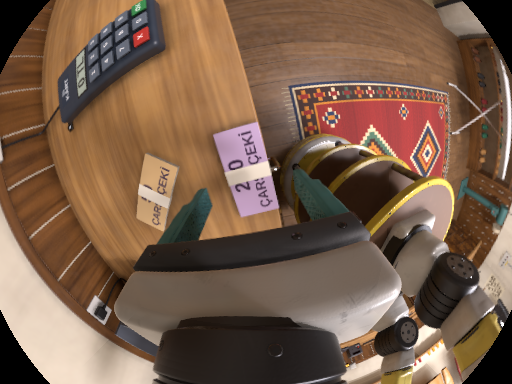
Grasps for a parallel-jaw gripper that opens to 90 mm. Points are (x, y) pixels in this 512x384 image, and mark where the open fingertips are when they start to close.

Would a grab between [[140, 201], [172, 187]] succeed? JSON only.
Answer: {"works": false, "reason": "too_narrow"}

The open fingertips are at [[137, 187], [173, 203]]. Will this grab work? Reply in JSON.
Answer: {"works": true}

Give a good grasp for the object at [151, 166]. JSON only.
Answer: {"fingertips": [[137, 186], [175, 203]]}

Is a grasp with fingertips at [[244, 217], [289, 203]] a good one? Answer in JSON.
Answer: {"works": false, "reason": "slips"}

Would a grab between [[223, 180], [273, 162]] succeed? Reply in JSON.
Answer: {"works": true}

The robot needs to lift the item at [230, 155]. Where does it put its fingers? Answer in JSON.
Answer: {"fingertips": [[222, 178], [275, 164]]}

